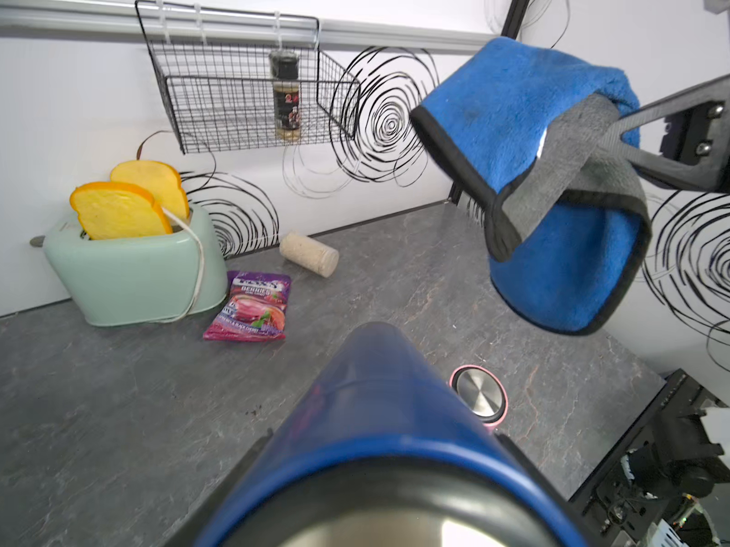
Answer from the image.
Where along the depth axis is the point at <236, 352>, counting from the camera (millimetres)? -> 564mm.
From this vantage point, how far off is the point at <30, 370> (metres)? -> 0.508m.
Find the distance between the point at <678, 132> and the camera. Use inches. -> 8.3in.
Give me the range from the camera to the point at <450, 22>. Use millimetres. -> 681mm.
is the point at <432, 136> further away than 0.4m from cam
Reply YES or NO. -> NO.
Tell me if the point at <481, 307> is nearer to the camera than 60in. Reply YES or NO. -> YES.
